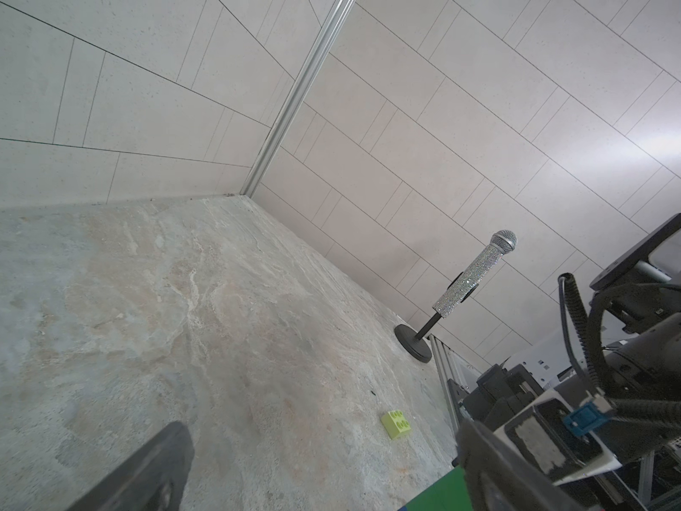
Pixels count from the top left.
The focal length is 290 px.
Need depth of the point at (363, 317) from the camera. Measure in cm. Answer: In this image, the depth of the point at (363, 317) is roughly 67.8 centimeters.
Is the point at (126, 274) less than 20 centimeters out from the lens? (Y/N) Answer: N
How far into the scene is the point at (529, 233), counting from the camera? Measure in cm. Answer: The point at (529, 233) sits 79.1 centimeters from the camera.
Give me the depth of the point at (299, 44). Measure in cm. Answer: Seen from the camera, the point at (299, 44) lies at a depth of 66.7 centimeters.
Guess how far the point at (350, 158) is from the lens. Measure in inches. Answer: The point at (350, 158) is at a depth of 31.9 inches.
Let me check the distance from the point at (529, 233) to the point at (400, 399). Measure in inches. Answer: In the real scene, the point at (529, 233) and the point at (400, 399) are separated by 22.6 inches, point to point.
